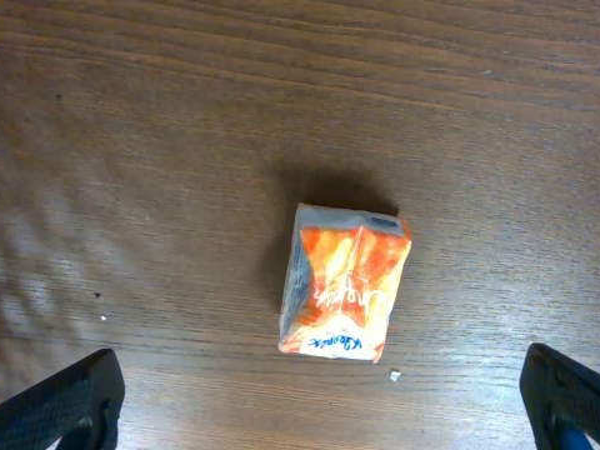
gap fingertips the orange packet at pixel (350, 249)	8.4 cm.
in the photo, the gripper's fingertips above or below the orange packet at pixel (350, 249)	Below.
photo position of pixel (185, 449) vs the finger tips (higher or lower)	Lower.
